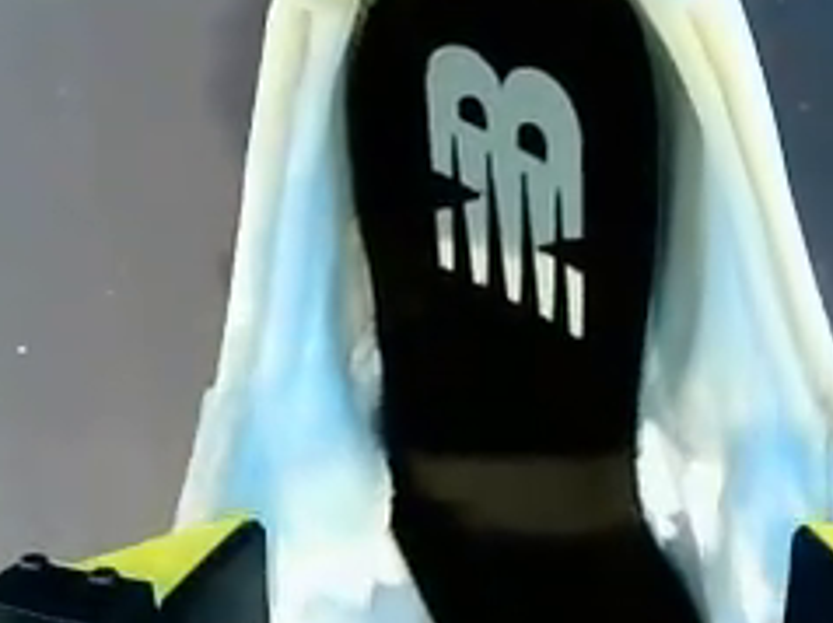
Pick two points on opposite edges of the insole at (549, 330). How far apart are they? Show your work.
Actual size ~ 5.5 cm
Edges: (379, 345), (644, 323)
Apparent size = sqrt((644 - 379)**2 + (345 - 323)**2) = 266 px
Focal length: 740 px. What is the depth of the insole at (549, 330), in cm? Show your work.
Distance from the camera = focal length * actual size / apparent size = 740 * 5.5 / 266 = 15.3 cm
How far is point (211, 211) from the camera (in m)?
0.188
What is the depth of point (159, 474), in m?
0.206
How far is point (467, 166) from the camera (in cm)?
14.1
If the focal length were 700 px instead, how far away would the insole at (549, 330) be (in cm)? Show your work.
Distance from the camera = focal length * actual size / apparent size = 700 * 5.5 / 266 = 14.5 cm
